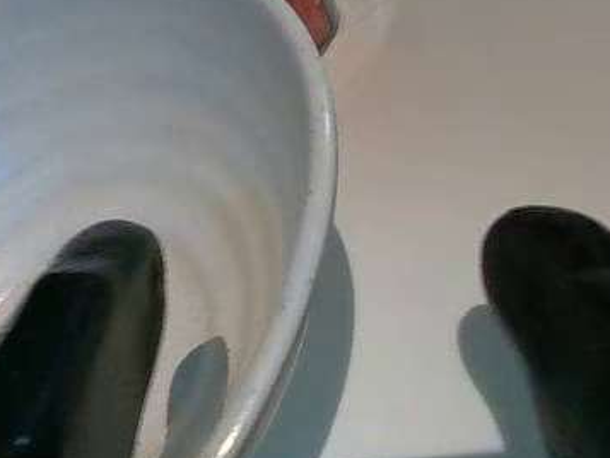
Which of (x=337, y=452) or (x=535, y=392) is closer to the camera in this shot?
(x=535, y=392)

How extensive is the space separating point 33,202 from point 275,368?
12.1 centimetres

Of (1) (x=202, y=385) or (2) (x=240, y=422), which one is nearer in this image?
(2) (x=240, y=422)

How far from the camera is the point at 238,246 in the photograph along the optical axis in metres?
0.154

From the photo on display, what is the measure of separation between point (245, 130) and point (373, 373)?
57 mm

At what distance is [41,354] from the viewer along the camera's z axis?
0.068 m

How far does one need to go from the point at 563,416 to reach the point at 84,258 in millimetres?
60

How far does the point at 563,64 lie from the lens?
19.2 cm

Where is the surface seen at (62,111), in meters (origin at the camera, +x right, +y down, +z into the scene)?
(-0.062, -0.030, 0.173)

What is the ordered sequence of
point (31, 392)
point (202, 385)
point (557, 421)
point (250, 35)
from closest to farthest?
point (31, 392), point (557, 421), point (250, 35), point (202, 385)

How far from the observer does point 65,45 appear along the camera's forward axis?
0.163 metres

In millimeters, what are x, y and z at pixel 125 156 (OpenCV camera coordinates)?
(-45, -18, 172)

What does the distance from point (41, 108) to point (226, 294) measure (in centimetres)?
6.9

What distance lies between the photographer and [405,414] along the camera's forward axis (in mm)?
136

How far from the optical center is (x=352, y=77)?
0.249 meters

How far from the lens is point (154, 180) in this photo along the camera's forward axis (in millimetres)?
167

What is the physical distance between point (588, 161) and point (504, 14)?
0.085 meters

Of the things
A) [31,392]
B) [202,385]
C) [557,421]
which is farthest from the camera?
[202,385]

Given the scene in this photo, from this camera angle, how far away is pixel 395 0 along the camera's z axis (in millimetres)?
276

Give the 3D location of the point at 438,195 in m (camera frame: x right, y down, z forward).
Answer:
(0.034, -0.009, 0.176)

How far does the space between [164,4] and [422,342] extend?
0.298 feet

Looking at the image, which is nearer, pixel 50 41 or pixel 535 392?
pixel 535 392

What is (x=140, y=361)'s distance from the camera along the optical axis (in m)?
0.092
